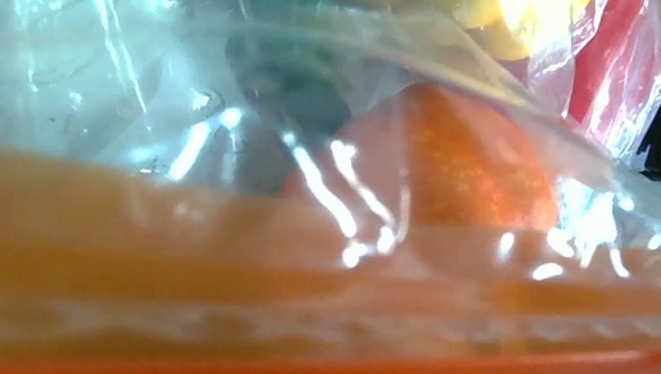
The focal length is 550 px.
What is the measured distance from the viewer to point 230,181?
0.378 feet

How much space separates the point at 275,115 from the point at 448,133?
0.126ft

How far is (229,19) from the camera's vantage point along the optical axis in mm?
120

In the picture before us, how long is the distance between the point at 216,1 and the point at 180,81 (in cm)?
1.9

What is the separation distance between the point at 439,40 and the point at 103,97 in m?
0.073

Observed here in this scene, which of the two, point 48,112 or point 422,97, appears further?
point 422,97

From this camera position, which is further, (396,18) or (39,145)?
(396,18)

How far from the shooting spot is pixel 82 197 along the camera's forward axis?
0.102 meters

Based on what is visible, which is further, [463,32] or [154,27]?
[463,32]

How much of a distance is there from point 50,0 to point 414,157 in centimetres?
7.3

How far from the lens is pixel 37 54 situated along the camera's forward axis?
97 mm

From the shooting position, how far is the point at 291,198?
0.117 m

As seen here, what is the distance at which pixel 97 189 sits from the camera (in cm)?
10.5

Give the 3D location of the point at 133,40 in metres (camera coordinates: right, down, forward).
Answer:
(-0.036, -0.027, 0.109)

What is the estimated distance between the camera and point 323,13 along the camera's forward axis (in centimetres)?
12.5

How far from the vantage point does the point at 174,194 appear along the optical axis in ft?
0.363

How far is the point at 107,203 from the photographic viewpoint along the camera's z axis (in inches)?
4.11

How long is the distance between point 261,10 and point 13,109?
0.170ft

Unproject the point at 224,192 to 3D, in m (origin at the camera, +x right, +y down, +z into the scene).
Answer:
(-0.021, 0.001, 0.114)

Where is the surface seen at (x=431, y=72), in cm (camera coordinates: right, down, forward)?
(2.4, -2.6, 12.7)
